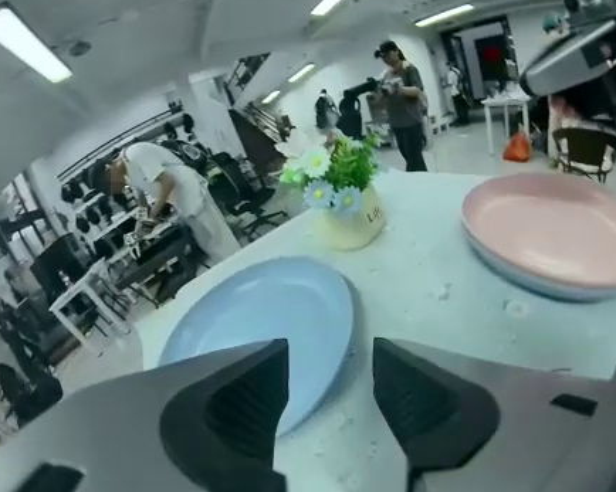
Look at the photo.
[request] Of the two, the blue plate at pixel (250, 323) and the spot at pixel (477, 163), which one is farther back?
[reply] The spot at pixel (477, 163)
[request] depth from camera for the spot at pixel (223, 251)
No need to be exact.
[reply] Approx. 170 cm
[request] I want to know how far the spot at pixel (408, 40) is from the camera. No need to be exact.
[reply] Approx. 301 cm
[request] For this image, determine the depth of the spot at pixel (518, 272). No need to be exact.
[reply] Approx. 14 cm
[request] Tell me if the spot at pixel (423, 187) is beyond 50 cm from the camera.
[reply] No
